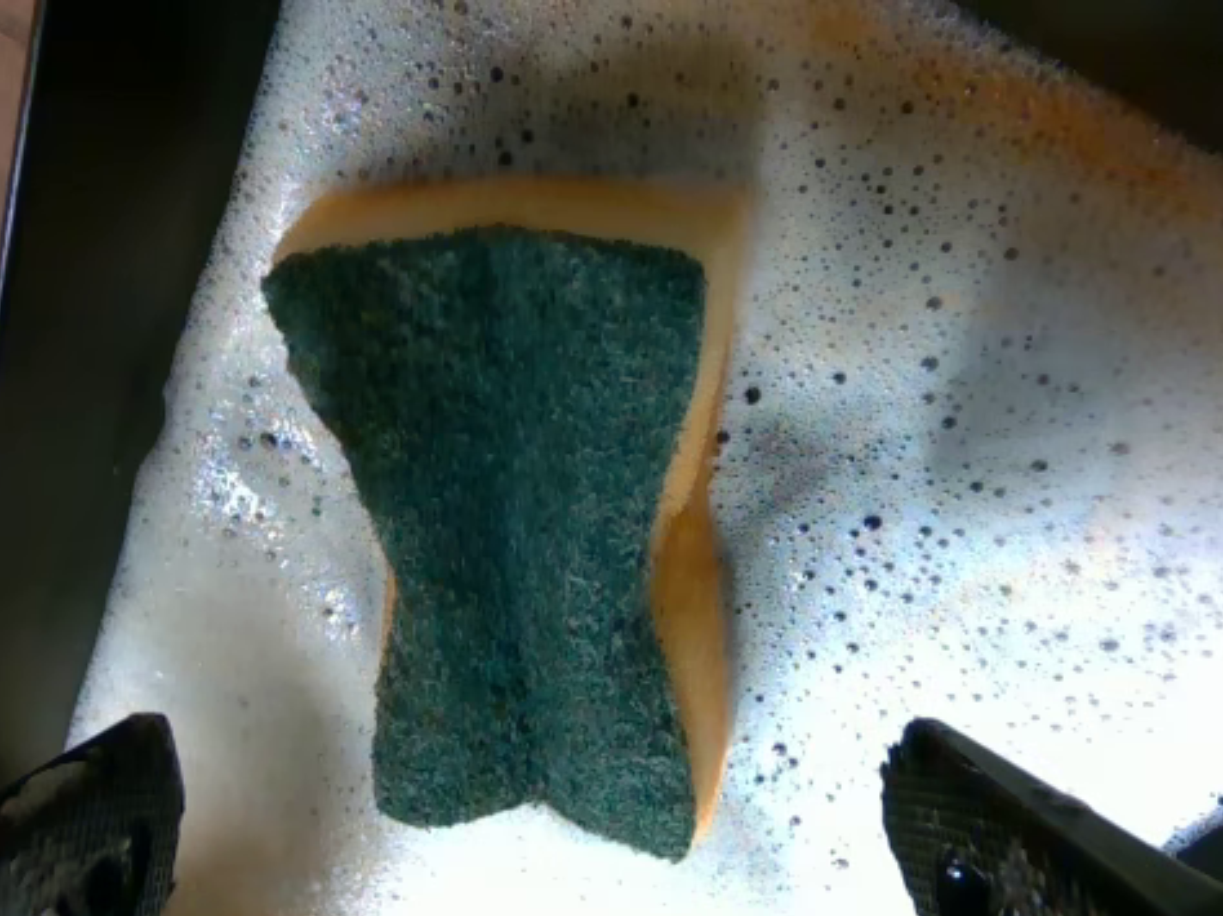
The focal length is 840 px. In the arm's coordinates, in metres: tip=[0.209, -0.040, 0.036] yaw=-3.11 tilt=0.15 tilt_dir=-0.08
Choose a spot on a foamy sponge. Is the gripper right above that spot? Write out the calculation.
Foamy sponge: at (514, 519)
Spot straight below the gripper: (543, 666)
Error right in the picture ~ -0.004 m
Error up in the picture ~ 0.019 m
Picture right, in the arm's axes = (cos(yaw), sin(yaw)) = (cos(-3.11), sin(-3.11)) = (-1.000, -0.032)
Picture up, in the arm's axes = (-sin(yaw), cos(yaw)) = (0.032, -1.000)
Move = error right * picture right + error up * picture up = -0.004 * (-1.000, -0.032) + 0.019 * (0.032, -1.000) = (0.005, -0.019) m
Goal = tip + move = (0.209, -0.040) + (0.005, -0.019) = (0.214, -0.059) m
Length of the move = sqrt(0.005**2 + (-0.019)**2) = 0.01965 m
Lined up (within 0.02 m)? 0.01965 < 0.02, so yes
